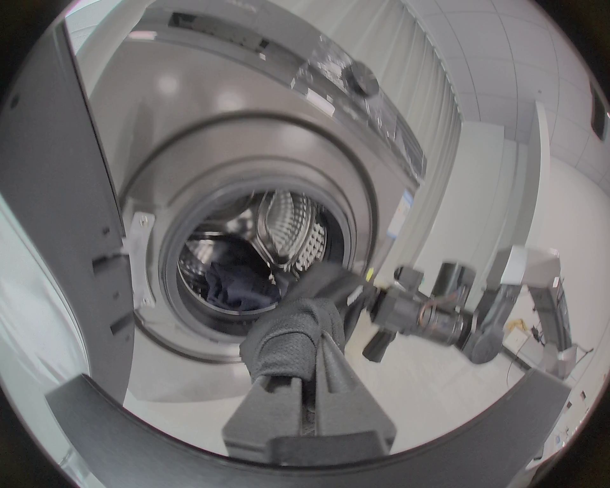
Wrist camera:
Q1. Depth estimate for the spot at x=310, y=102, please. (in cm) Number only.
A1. 15.9

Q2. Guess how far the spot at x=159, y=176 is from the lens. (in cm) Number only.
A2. 12.7

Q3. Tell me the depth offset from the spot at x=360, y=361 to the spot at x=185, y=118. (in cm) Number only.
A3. -57.6

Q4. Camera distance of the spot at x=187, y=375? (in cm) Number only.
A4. 23.5

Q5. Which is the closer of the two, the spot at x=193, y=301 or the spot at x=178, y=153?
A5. spot at x=178, y=153

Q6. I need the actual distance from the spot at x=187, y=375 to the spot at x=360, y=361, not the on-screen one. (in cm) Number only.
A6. 75.9

